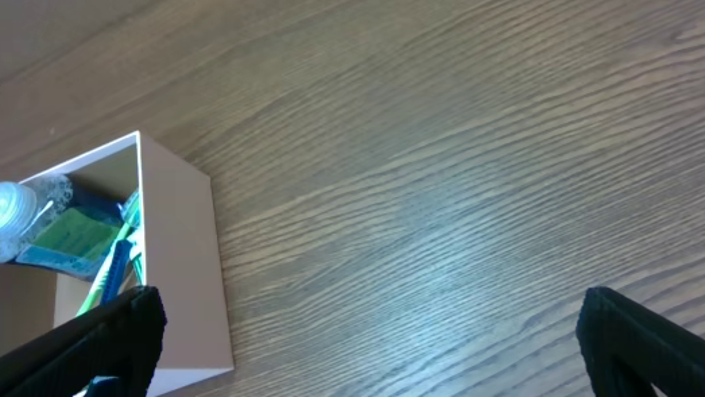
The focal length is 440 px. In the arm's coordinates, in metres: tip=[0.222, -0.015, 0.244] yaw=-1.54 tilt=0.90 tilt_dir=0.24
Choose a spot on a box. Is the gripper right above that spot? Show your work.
Box: pixel (4, 303)
Going straight down, the gripper lands at: (453, 347)
Offset right in the picture ≈ -0.384 m
Offset up in the picture ≈ 0.033 m
Picture right, in the arm's axes = (cos(yaw), sin(yaw)) = (cos(-1.54), sin(-1.54)) = (0.031, -1.000)
Picture up, in the arm's axes = (-sin(yaw), cos(yaw)) = (1.000, 0.031)
Move = offset right × picture right + offset up × picture up = -0.384 × (0.031, -1.000) + 0.033 × (1.000, 0.031) = (0.021, 0.385) m
Target = tip + move = (0.222, -0.015) + (0.021, 0.385) = (0.243, 0.370) m
Distance to move = √(0.021² + 0.385²) = 0.386 m
Lined up (within 0.02 m)? 0.386 ≥ 0.02, so no
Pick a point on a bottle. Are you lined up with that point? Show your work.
Bottle: pixel (49, 223)
Going straight down, the gripper lands at: (453, 347)
Offset right in the picture ≈ -0.307 m
Offset up in the picture ≈ 0.088 m
Picture right, in the arm's axes = (cos(yaw), sin(yaw)) = (cos(-1.54), sin(-1.54)) = (0.031, -1.000)
Picture up, in the arm's axes = (-sin(yaw), cos(yaw)) = (1.000, 0.031)
Move = offset right × picture right + offset up × picture up = -0.307 × (0.031, -1.000) + 0.088 × (1.000, 0.031) = (0.078, 0.310) m
Target = tip + move = (0.222, -0.015) + (0.078, 0.310) = (0.300, 0.295) m
Distance to move = √(0.078² + 0.310²) = 0.320 m
Lined up (within 0.02 m)? 0.320 ≥ 0.02, so no
